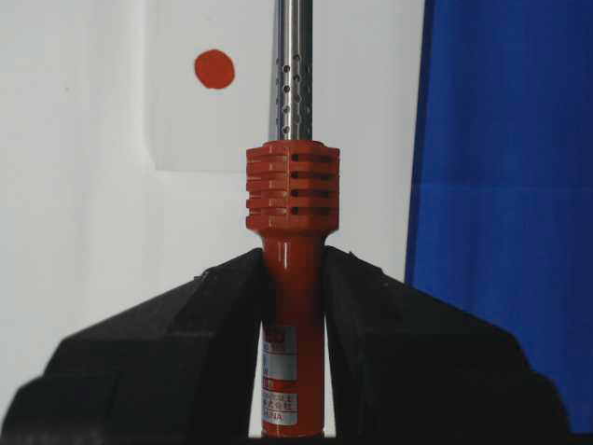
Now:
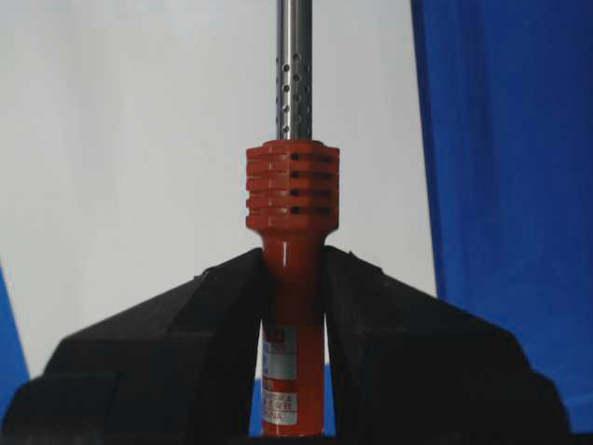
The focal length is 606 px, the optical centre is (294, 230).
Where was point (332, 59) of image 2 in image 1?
[351, 242]
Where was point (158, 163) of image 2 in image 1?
hidden
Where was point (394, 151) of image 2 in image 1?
hidden
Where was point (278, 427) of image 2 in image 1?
moved
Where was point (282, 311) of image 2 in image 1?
moved
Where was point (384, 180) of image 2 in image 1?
hidden
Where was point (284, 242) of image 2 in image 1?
moved
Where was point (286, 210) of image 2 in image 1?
moved
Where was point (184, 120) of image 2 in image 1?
hidden
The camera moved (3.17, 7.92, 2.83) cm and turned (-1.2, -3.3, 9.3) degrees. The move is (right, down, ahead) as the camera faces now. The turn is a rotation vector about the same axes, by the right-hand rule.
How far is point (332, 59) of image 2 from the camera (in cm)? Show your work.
In image 1: (351, 242)
Lens distortion: small
Corrected for the turn = (351, 242) rotated by (1.2, 3.3, -9.3) degrees = (386, 217)
Shift in y = 217 - 59 = 158 px
Pixels from centre = 217 - 230 = -13 px
Depth = (focal length * move down - pixels from centre * move ahead) / shift = (606 * 7.92 - (-13) * 2.83) / 158 = (4799.52 - (-36.79)) / 158 = 4836.31 / 158 = 30.6 cm
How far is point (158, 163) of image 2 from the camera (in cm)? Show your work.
In image 1: hidden, so can't triangulate
Depth: about 30.3 cm
